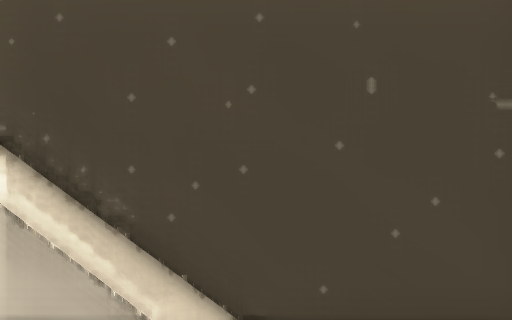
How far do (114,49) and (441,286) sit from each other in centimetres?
15.9

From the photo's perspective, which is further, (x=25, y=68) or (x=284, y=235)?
(x=25, y=68)

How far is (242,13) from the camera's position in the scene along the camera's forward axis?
11.6 cm

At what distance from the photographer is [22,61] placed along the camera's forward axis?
0.281m

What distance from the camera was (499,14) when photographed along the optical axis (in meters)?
0.075

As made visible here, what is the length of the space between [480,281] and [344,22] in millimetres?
105

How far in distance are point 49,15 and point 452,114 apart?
0.564 ft

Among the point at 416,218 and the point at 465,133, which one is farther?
the point at 416,218

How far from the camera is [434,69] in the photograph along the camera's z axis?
0.093 metres

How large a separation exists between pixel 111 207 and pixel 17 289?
1.715ft

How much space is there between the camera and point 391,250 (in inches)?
6.85

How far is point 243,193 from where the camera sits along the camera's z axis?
8.89 inches

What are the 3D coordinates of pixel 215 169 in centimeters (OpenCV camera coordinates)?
(-2.0, 0.5, 22.3)

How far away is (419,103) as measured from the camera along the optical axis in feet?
0.338

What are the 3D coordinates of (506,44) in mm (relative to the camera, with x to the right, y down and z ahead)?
(44, -20, 79)

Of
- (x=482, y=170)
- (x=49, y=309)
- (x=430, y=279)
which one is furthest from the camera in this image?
(x=430, y=279)

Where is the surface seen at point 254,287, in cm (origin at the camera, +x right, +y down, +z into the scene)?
(-0.1, 11.7, 41.5)

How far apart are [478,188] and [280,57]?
0.061 meters

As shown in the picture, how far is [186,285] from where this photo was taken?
0.746 metres

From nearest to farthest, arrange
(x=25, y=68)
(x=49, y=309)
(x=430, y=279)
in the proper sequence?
1. (x=49, y=309)
2. (x=430, y=279)
3. (x=25, y=68)

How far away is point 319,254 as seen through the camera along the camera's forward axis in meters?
0.229

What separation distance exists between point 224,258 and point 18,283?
0.310 metres

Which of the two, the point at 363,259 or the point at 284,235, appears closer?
the point at 363,259
